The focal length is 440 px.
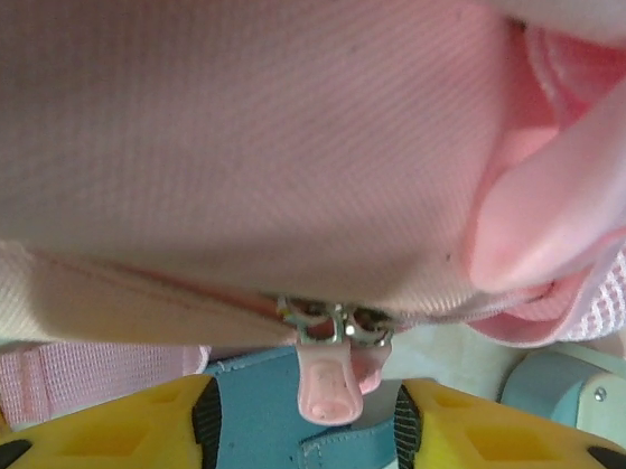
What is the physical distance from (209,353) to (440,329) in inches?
4.42

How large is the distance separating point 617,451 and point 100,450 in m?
0.079

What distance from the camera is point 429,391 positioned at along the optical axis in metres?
0.083

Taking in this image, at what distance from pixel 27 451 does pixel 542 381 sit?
0.219 meters

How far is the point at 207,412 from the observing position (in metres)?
0.083

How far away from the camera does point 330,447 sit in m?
0.184

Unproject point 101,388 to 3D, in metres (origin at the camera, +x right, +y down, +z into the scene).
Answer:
(-0.079, 0.058, 0.162)

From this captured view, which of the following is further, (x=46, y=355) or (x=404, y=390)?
(x=46, y=355)

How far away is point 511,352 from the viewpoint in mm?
232

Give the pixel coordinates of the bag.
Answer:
(235, 134)

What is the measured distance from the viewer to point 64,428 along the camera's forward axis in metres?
0.067

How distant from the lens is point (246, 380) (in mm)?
170

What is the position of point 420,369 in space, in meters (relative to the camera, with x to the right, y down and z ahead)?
(0.052, 0.066, 0.213)

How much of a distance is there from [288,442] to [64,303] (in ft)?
0.409

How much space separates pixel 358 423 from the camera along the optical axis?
19.9 centimetres

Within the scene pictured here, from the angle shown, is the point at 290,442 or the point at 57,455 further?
the point at 290,442

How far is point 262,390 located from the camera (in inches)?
6.79

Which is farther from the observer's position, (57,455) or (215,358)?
(215,358)
